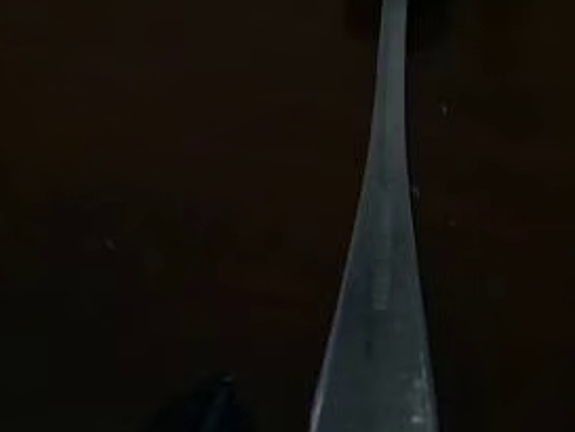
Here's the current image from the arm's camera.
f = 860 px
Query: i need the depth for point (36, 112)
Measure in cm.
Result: In this image, the depth of point (36, 112) is roughly 14.6 cm.
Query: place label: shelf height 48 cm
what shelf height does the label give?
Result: 48 cm
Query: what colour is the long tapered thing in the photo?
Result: grey, like dull metal
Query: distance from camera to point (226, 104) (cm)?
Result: Seen from the camera, point (226, 104) lies at a depth of 14.3 cm.
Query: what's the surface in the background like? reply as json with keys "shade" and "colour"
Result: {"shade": "very dark", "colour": "brownish black"}
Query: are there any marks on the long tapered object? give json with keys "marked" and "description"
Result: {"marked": true, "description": "faint marking along the middle"}
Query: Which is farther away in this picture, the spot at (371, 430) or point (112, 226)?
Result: Measured from the camera, the farther of the spot at (371, 430) and point (112, 226) is point (112, 226).
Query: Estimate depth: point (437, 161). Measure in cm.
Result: In this image, the depth of point (437, 161) is roughly 13.2 cm.
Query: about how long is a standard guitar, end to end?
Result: about 1 metre
